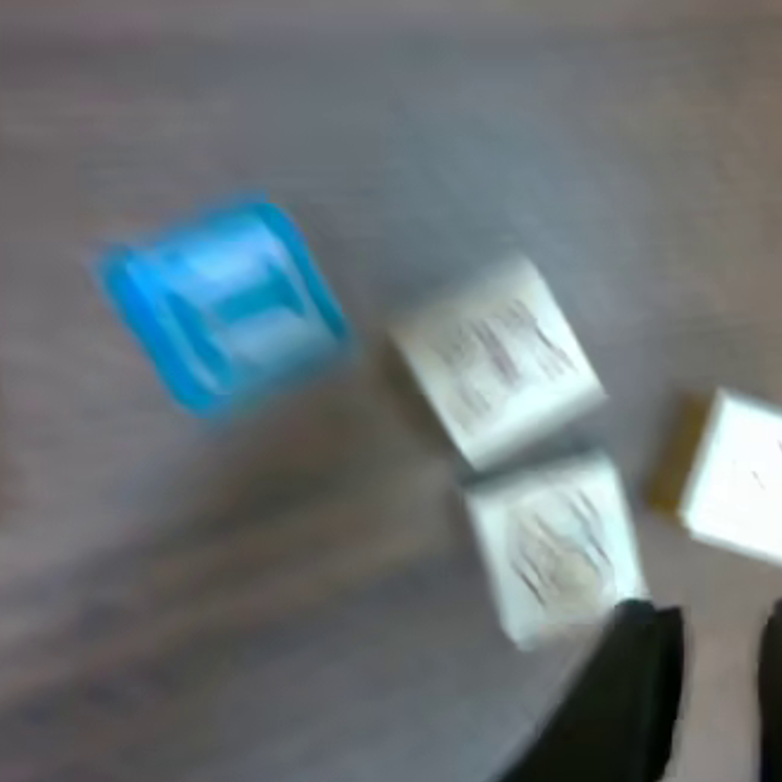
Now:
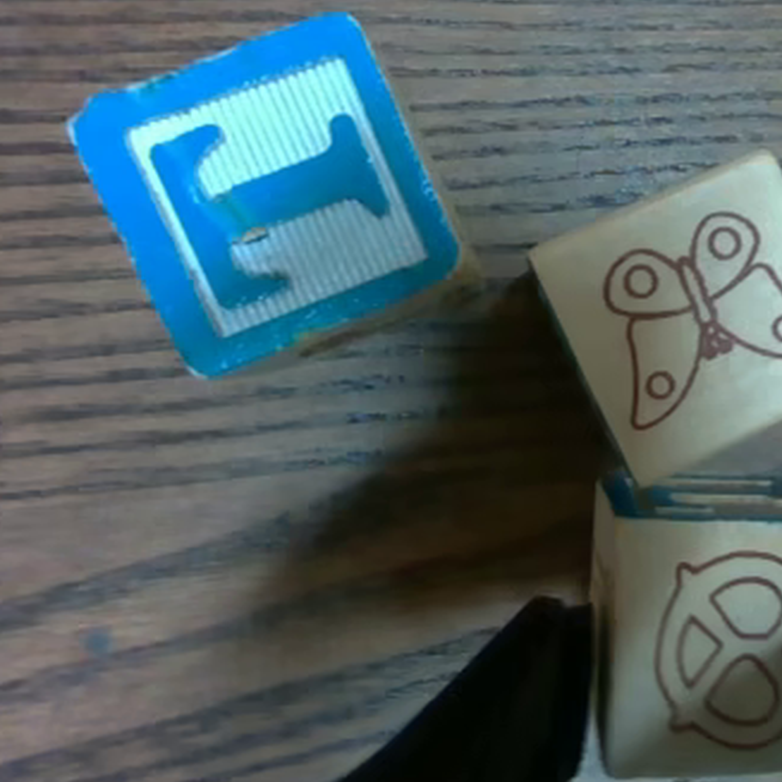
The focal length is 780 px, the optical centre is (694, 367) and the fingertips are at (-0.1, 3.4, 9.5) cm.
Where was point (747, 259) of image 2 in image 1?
[524, 325]
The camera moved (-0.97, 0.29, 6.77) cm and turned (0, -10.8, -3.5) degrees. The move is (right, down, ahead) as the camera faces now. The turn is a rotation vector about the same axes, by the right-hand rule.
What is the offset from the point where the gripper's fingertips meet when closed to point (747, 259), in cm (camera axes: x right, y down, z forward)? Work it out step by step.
Match in image 1: (524, 325)
Lens distortion: small
With the camera's turn undone = (524, 325) rotated by (0, 10.8, 3.5) degrees = (676, 320)
Shift in x = 676 − 747 = -71 px
Pixels from centre = 676 − 694 = -18 px
Depth = (focal length × move right − pixels from centre × move ahead) ÷ shift = (780 × (-0.97) − (-18) × 6.77) ÷ (-71) = (-756.6 − (-121.86)) ÷ (-71) = -634.74 ÷ (-71) = 8.9 cm
Right of the camera = (x − centre x) × depth ÷ focal length = (747 − 694) × 8.9 ÷ 780 = 0.6 cm
Down from the camera = (y − centre y) × depth ÷ focal length = (259 − 367) × 8.9 ÷ 780 = -1.2 cm
Offset = (right, down, depth) − fingertips = (0.6, -1.2, 8.9) − (-0.1, 3.4, 9.5) = (0.7, -4.6, -0.6) cm
Between the fingers? no
